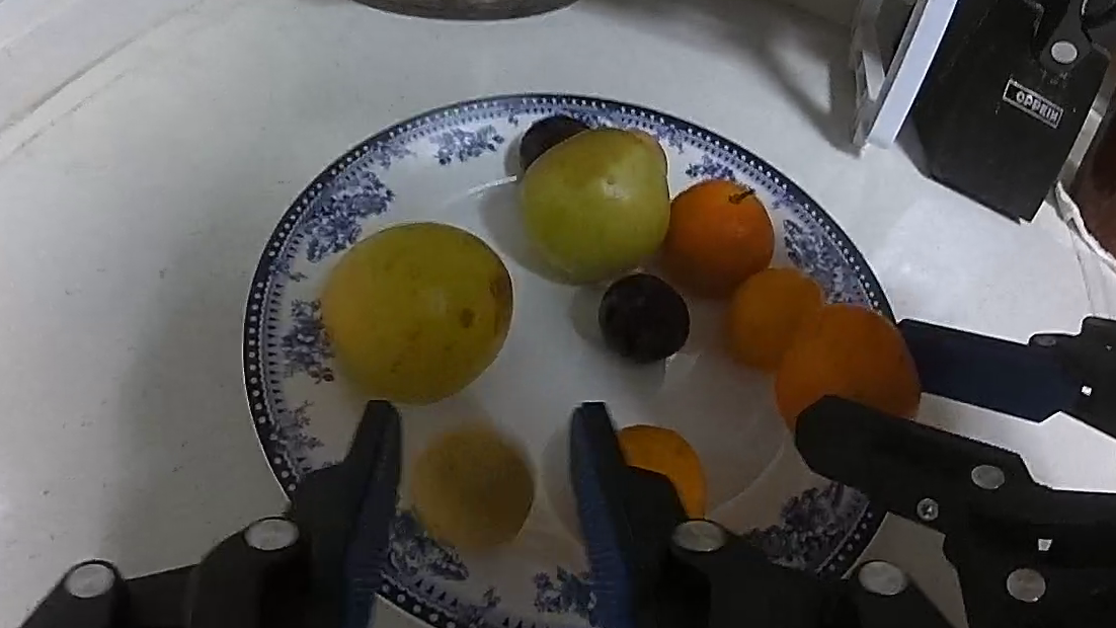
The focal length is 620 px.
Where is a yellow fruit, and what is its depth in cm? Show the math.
Location: (595, 207)
Edges: (588, 131), (603, 279)
Size in the image = √((603 − 588)² + (279 − 131)²) = 149 px
Actual size ≈ 4.6 cm
Distance = focal length × actual size ÷ size in the image = 620 × 4.6 ÷ 149 = 19.1 cm
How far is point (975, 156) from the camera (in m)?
0.255
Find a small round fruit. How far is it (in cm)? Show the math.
Location: (641, 311)
Edges: (600, 330), (686, 306)
Size in the image = √((686 − 600)² + (330 − 306)²) = 89 px
Actual size ≈ 2.7 cm
Distance = focal length × actual size ÷ size in the image = 620 × 2.7 ÷ 89 = 18.8 cm
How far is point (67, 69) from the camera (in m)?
0.273
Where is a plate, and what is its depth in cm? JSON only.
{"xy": [523, 600], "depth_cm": 12.9}
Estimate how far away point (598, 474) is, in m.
0.091
